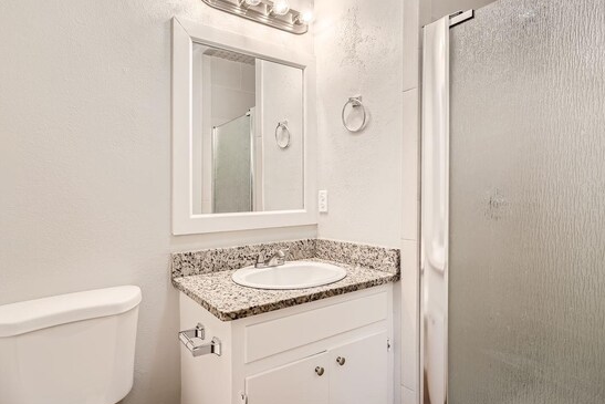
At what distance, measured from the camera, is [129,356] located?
1247 mm

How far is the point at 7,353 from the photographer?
103 cm

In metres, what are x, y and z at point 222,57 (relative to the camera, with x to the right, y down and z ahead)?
(-0.37, -0.67, 1.58)

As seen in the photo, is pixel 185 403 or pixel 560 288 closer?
pixel 560 288

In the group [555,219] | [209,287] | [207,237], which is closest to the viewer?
[555,219]

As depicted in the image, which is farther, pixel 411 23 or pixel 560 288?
pixel 411 23

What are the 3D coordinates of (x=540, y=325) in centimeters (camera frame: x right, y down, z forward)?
(72, 37, 107)

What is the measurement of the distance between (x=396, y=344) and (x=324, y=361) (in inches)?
14.9

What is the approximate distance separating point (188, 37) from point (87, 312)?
1.13m

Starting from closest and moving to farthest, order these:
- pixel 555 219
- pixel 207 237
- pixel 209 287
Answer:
pixel 555 219, pixel 209 287, pixel 207 237

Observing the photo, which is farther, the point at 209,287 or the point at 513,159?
the point at 209,287

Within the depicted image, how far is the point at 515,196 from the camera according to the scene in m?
1.11

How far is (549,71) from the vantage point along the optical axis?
3.35ft

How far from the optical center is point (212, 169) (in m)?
1.57

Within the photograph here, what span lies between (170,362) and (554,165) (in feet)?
5.15

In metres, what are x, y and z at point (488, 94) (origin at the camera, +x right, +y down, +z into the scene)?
(0.63, -0.36, 1.17)

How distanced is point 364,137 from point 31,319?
1.38 m

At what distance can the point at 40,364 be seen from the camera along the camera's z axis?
106cm

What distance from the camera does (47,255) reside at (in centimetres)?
121

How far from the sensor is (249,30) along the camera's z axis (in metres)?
1.65

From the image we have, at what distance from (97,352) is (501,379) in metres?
1.34

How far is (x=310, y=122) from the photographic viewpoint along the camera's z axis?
6.05ft

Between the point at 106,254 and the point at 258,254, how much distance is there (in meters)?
0.64
